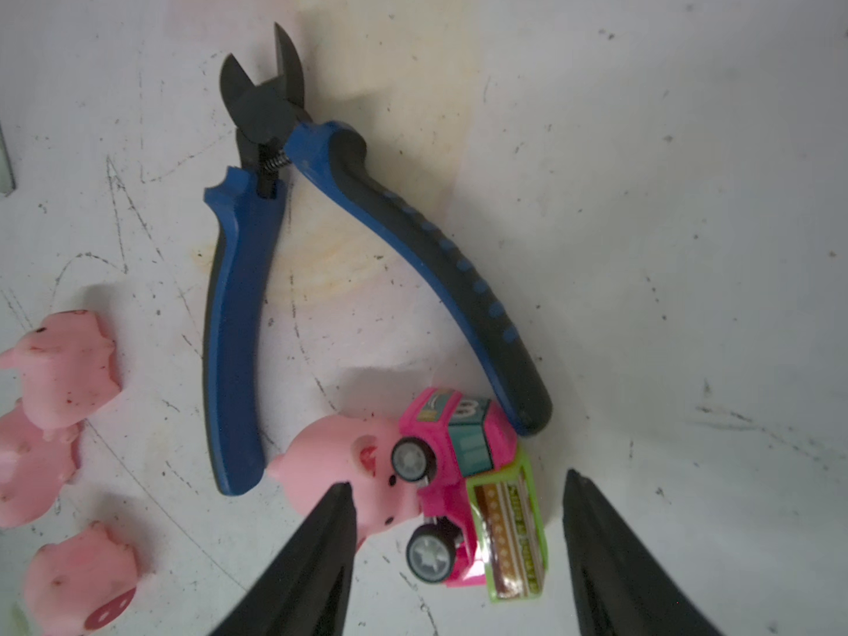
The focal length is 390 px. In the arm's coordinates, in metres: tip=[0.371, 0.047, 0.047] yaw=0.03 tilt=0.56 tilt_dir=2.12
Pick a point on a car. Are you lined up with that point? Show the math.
Car: pixel (471, 494)
Spot straight below the gripper: (466, 488)
Offset right in the picture ≈ 0.001 m
Offset up in the picture ≈ -0.001 m
Picture right, in the arm's axes = (cos(yaw), sin(yaw)) = (cos(0.03), sin(0.03)) = (1.000, 0.030)
Picture up, in the arm's axes = (-sin(yaw), cos(yaw)) = (-0.030, 1.000)
Move = offset right × picture right + offset up × picture up = 0.001 × (1.000, 0.030) + (-0.001) × (-0.030, 1.000) = (0.001, -0.001) m
Target = tip + move = (0.371, 0.047) + (0.001, -0.001) = (0.372, 0.046) m
Length of the move = √(0.001² + (-0.001)²) = 0.001 m
Lined up (within 0.02 m)? 0.001 < 0.02, so yes
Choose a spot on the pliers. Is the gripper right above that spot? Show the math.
Pliers: pixel (394, 220)
Spot straight below the gripper: (466, 488)
Offset right in the picture ≈ -0.022 m
Offset up in the picture ≈ 0.067 m
Picture right, in the arm's axes = (cos(yaw), sin(yaw)) = (cos(0.03), sin(0.03)) = (1.000, 0.030)
Picture up, in the arm's axes = (-sin(yaw), cos(yaw)) = (-0.030, 1.000)
Move = offset right × picture right + offset up × picture up = -0.022 × (1.000, 0.030) + 0.067 × (-0.030, 1.000) = (-0.024, 0.066) m
Target = tip + move = (0.371, 0.047) + (-0.024, 0.066) = (0.347, 0.113) m
Length of the move = √((-0.024)² + 0.066²) = 0.070 m
Lined up (within 0.02 m)? 0.070 ≥ 0.02, so no
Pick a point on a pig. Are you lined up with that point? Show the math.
Pig: pixel (344, 469)
Spot straight below the gripper: (466, 488)
Offset right in the picture ≈ -0.037 m
Offset up in the picture ≈ -0.001 m
Picture right, in the arm's axes = (cos(yaw), sin(yaw)) = (cos(0.03), sin(0.03)) = (1.000, 0.030)
Picture up, in the arm's axes = (-sin(yaw), cos(yaw)) = (-0.030, 1.000)
Move = offset right × picture right + offset up × picture up = -0.037 × (1.000, 0.030) + (-0.001) × (-0.030, 1.000) = (-0.037, -0.002) m
Target = tip + move = (0.371, 0.047) + (-0.037, -0.002) = (0.334, 0.045) m
Length of the move = √((-0.037)² + (-0.002)²) = 0.037 m
Lined up (within 0.02 m)? 0.037 ≥ 0.02, so no
